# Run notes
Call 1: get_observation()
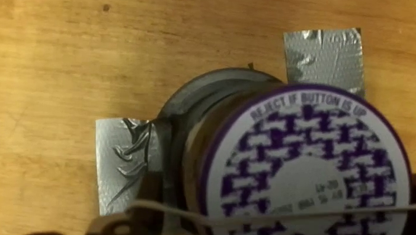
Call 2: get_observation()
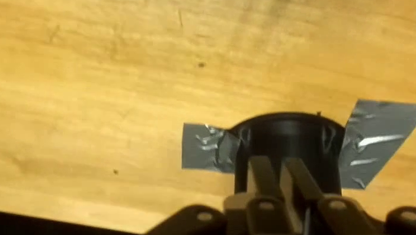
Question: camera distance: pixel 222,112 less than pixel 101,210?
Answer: Yes.

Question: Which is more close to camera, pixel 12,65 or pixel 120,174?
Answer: pixel 12,65

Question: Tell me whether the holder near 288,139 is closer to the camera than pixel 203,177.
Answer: Yes.

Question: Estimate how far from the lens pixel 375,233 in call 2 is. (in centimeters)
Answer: 11.0

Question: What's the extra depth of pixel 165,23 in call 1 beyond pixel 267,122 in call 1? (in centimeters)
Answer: 13.2

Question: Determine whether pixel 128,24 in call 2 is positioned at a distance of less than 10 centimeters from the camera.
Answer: No.

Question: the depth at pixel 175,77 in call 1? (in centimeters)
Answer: 26.1

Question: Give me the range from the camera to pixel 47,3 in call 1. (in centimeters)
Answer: 25.3

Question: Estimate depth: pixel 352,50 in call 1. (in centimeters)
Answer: 27.2

